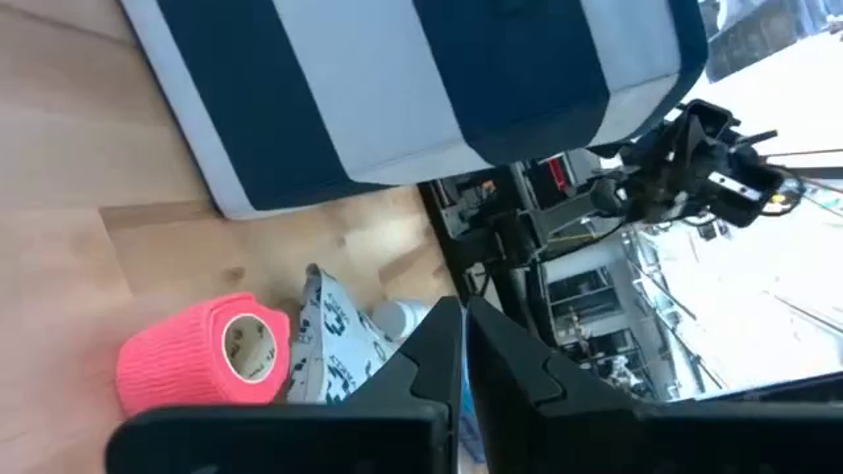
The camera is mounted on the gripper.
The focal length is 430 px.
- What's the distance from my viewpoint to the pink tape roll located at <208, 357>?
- That's 16.4 cm.
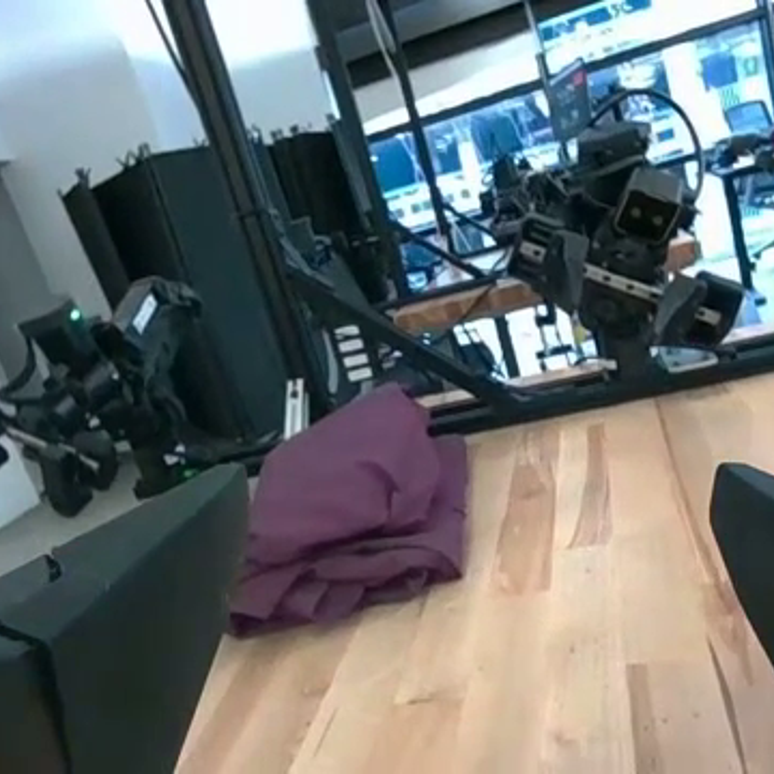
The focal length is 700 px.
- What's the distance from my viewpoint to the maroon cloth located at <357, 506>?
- That's 49.8 cm.
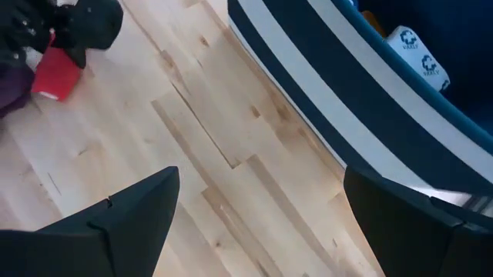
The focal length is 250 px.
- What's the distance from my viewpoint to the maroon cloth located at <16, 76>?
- That's 32.7 cm.
